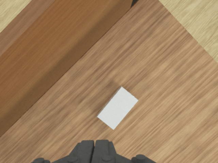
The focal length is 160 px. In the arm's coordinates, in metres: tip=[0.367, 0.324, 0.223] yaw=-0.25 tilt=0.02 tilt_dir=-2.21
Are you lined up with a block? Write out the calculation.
Block: at (117, 107)
Spot straight below the gripper: (106, 94)
Gap right in the image ≈ 0.024 m
Gap up in the image ≈ -0.028 m
Image right, in the arm's axes = (cos(yaw), sin(yaw)) = (cos(-0.25), sin(-0.25)) = (0.969, -0.247)
Image up, in the arm's axes = (-sin(yaw), cos(yaw)) = (0.247, 0.969)
Move = gap right * image right + gap up * image up = 0.024 * (0.969, -0.247) + (-0.028) * (0.247, 0.969) = (0.016, -0.033) m
Target = tip + move = (0.367, 0.324) + (0.016, -0.033) = (0.383, 0.291) m
Distance to move = sqrt(0.016^2 + (-0.033)^2) = 0.037 m
Lined up (within 0.02 m)? 0.037 >= 0.02, so no
